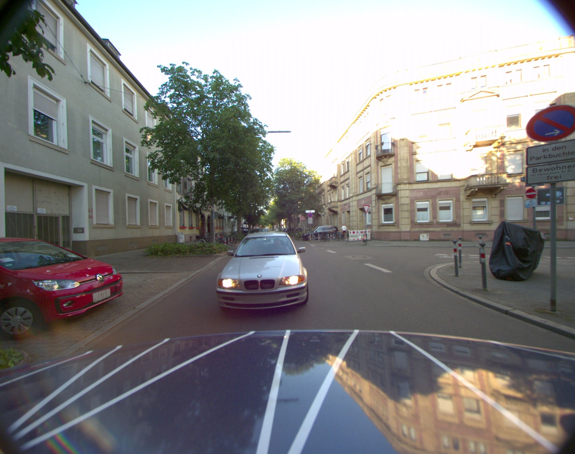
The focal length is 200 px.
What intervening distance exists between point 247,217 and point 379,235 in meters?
23.7

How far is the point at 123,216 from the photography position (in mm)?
12979

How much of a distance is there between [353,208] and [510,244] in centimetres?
1980

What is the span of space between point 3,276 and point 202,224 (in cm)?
2737

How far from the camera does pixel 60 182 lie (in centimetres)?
909

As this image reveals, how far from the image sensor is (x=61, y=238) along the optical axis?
9.69 m

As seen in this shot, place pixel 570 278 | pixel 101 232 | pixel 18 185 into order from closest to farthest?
pixel 570 278, pixel 18 185, pixel 101 232

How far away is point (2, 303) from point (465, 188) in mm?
23226

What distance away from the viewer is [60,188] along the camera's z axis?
970cm

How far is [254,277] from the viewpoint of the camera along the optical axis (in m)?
3.68

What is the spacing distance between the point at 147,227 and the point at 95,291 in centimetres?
1406

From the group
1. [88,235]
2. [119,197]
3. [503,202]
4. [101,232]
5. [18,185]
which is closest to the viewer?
[18,185]

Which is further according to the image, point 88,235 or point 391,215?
point 391,215

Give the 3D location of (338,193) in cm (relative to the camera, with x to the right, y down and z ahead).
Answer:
(722, -516, 2942)

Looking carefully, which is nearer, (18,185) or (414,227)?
(18,185)

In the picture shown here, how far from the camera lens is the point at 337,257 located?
1081cm

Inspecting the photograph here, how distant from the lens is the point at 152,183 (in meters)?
16.8

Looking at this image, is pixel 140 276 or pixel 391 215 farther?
pixel 391 215

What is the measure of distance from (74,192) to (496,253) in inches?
681

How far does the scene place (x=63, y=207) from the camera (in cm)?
988

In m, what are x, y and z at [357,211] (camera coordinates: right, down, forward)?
(8.15, -2.07, 23.85)

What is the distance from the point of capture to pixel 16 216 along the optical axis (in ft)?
26.3

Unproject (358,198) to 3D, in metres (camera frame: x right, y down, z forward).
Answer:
(8.14, -3.61, 23.44)
